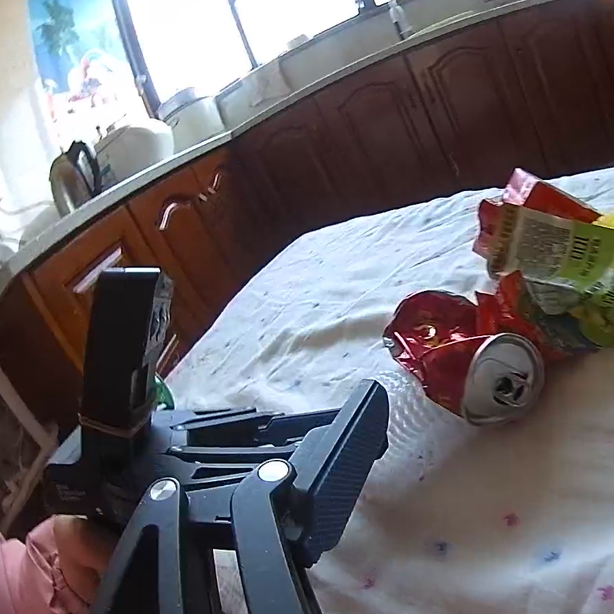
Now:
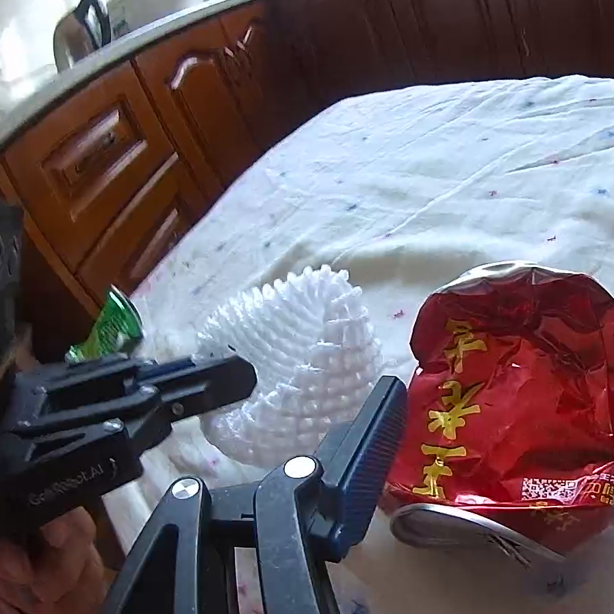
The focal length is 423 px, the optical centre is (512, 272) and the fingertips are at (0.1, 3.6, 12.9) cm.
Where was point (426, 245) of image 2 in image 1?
[360, 317]
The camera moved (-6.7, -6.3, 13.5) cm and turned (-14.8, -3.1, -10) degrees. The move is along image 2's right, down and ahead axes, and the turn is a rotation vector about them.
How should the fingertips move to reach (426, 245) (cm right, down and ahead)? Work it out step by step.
In image 1: (360, 317)
Lens distortion: small
With the camera's turn undone = (360, 317) rotated by (14.8, 3.1, 10) degrees = (388, 183)
Disparity in y = 183 - 245 = -62 px
Pixels from centre = 183 - 272 = -89 px
Depth = (focal length · move down - pixels from centre · move ahead) / disparity = (423 · (-6.3) - (-89) · 13.5) / (-62) = (-2664.9 - (-1201.5)) / (-62) = -1463.4 / (-62) = 23.6 cm
Right of the camera = (x - centre x) · depth / focal length = (426 - 512) · 23.6 / 423 = -4.8 cm
Down from the camera = (y - centre y) · depth / focal length = (245 - 272) · 23.6 / 423 = -1.5 cm
Offset = (right, down, depth) - fingertips = (-4.8, -1.5, 23.6) - (0.1, 3.6, 12.9) = (-4.9, -5.1, 10.7) cm
Between the fingers? no
